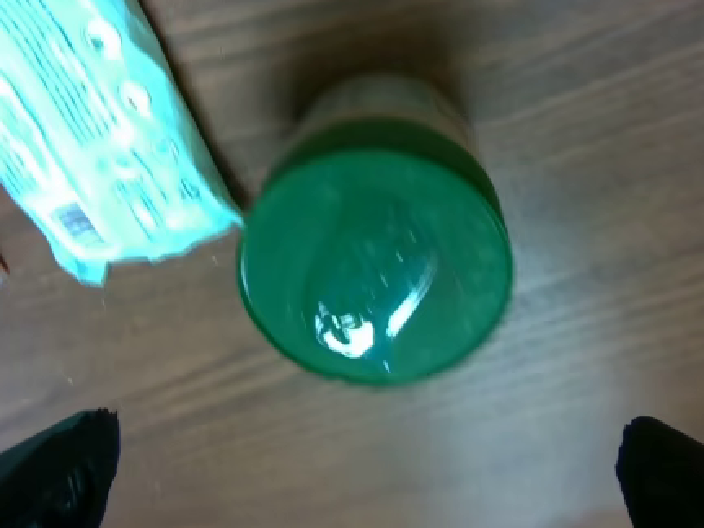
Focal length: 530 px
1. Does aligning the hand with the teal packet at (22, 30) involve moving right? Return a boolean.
False
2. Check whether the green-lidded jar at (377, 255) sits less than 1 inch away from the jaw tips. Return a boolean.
False
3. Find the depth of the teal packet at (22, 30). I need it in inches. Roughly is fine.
6
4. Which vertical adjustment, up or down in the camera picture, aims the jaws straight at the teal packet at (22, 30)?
up
